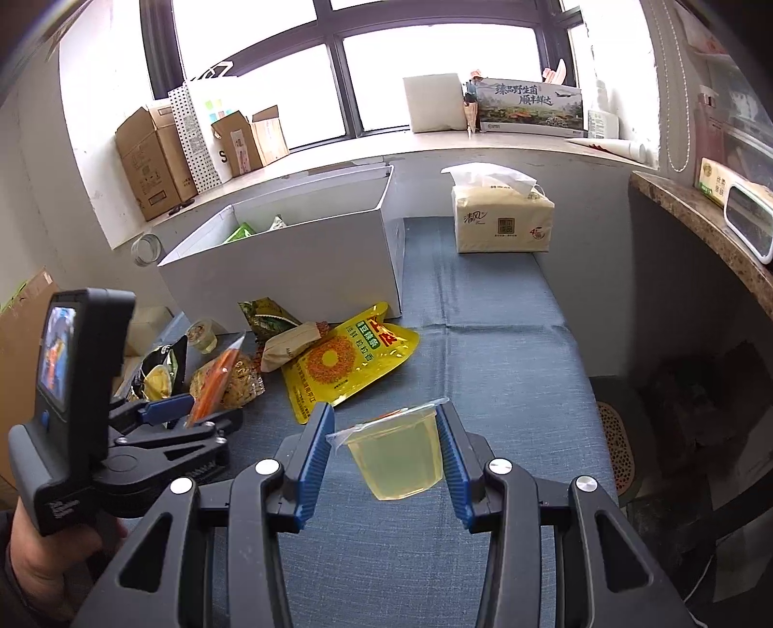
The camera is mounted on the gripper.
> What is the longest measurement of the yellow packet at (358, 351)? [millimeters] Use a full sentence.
Measured along its longest side, the yellow packet at (358, 351) is about 119 mm.
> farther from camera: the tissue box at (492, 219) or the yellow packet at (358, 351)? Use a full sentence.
In terms of distance to the camera, between the tissue box at (492, 219) and the yellow packet at (358, 351) the larger belongs to the tissue box.
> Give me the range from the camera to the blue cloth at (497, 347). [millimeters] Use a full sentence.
The blue cloth at (497, 347) lies at roughly 258 mm from the camera.
